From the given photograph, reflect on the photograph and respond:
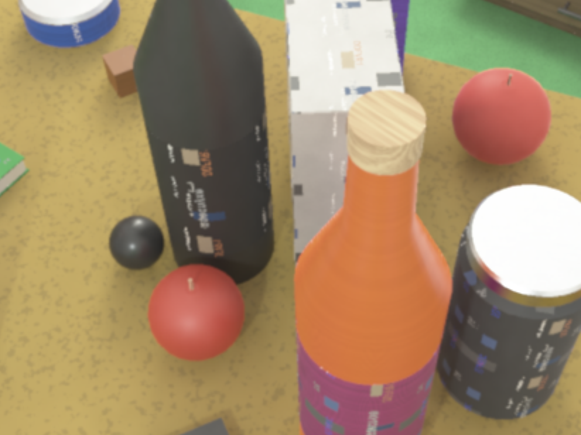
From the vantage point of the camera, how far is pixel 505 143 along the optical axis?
0.686 m

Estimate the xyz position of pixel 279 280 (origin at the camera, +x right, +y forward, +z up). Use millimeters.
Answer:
(-8, 672, -45)

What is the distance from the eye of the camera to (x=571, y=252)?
497mm

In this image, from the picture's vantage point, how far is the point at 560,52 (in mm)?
2078

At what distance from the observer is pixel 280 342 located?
2.103 ft

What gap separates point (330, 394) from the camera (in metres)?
0.477

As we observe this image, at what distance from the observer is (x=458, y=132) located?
0.708 meters

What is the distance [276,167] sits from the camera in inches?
28.96

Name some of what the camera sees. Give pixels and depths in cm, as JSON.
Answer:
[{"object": "can", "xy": [69, 4], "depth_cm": 80.5}, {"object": "ball", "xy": [136, 242], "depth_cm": 65.0}, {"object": "bottle", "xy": [371, 308], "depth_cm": 41.5}]

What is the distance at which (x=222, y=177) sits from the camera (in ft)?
1.875

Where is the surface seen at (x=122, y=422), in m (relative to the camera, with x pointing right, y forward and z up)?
(-0.109, 0.608, -0.134)
